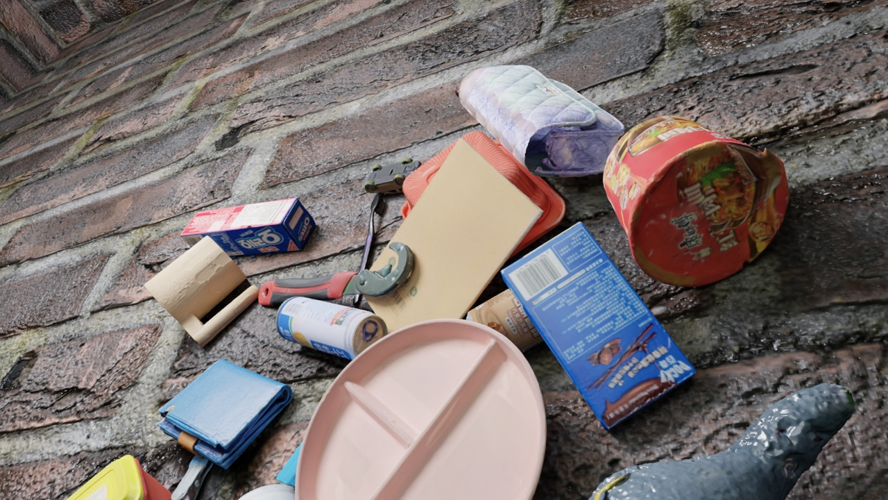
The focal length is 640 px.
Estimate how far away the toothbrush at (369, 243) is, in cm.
81.5
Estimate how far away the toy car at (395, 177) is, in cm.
87.6
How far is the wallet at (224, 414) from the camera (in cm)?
69.7
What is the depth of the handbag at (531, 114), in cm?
74.9
